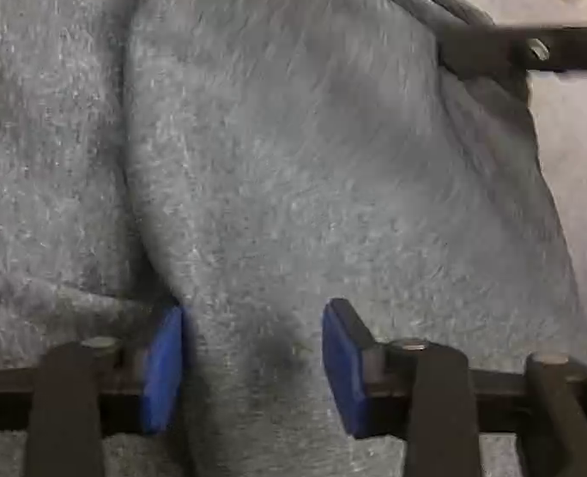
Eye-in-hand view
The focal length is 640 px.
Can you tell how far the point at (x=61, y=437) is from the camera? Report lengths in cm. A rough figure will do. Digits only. 7
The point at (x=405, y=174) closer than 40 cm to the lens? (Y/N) Y
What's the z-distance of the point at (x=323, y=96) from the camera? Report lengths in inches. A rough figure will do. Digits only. 8
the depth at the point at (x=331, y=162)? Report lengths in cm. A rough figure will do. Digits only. 18
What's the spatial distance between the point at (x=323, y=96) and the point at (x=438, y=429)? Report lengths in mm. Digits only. 132
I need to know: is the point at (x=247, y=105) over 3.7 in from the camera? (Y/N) Y
